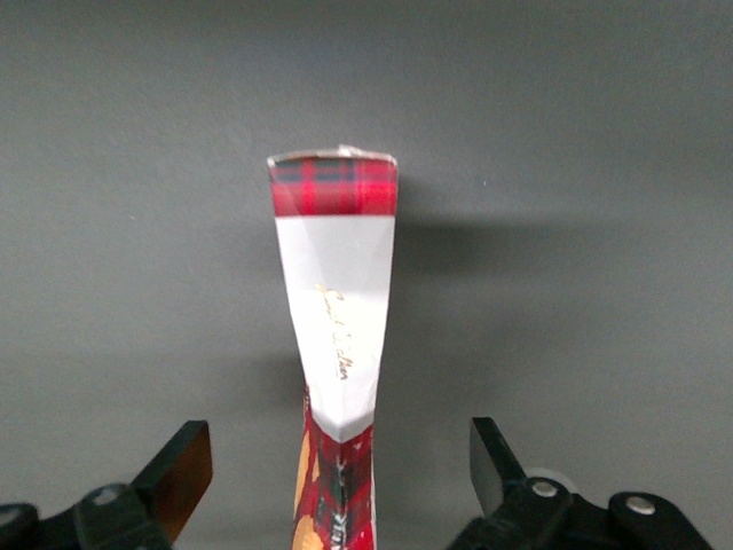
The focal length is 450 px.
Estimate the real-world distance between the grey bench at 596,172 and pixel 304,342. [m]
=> 0.183m
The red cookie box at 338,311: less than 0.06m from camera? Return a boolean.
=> False
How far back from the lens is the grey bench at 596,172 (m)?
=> 0.235m
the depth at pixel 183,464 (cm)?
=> 12.7cm
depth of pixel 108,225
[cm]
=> 24.0cm
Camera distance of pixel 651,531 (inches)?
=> 3.5in
